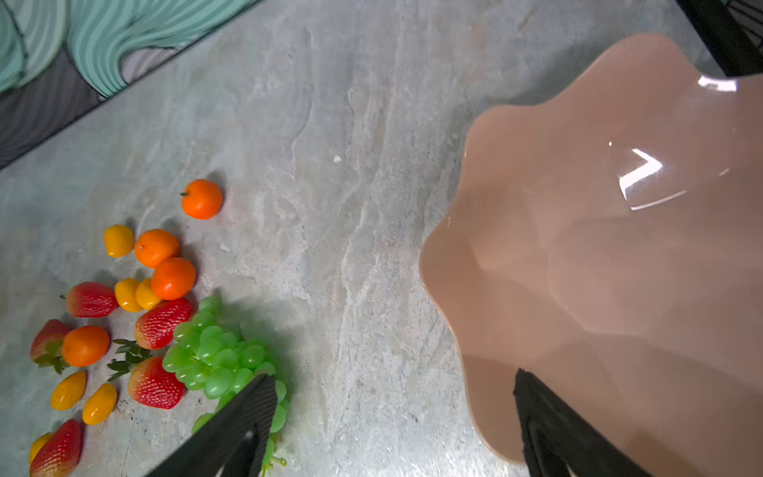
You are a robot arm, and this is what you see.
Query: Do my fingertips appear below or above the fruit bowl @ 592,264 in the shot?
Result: In the shot, the fingertips are below the fruit bowl @ 592,264.
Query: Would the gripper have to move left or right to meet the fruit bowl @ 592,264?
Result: Going by the photo, right.
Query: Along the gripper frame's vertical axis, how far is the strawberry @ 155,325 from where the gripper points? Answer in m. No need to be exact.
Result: The up/down move of the end effector in its own frame that lines it up with the strawberry @ 155,325 is 0.11 meters down.
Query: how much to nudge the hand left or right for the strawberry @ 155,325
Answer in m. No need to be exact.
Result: 0.25 meters to the left to line up with the strawberry @ 155,325.
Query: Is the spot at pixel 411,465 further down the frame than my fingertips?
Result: Yes.
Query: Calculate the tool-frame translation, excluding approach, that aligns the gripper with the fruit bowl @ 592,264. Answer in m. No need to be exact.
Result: The alignment correction needed for the fruit bowl @ 592,264 in the gripper's frame is 0.15 meters to the right and 0.02 meters down.
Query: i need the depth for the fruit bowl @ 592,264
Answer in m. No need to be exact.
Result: Approximately 0.21 meters.
